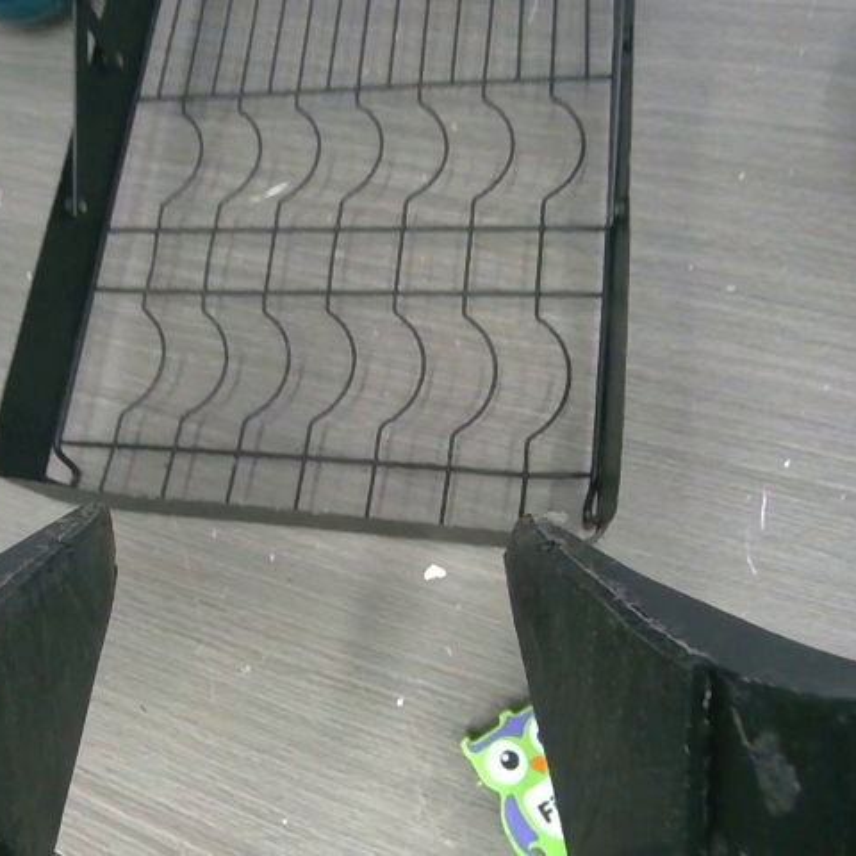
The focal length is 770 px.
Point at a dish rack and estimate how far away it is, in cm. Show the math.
Position in the image: (320, 348)
Edges: (41, 250), (627, 273)
Span in pixels = √((627 - 41)² + (273 - 250)²) = 586 px
Physical span ≈ 29.1 cm
Distance = focal length × physical span / span in pixels = 770 × 29.1 / 586 = 38.2 cm
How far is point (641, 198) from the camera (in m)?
0.404
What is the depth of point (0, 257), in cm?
48.7
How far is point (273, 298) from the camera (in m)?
0.421
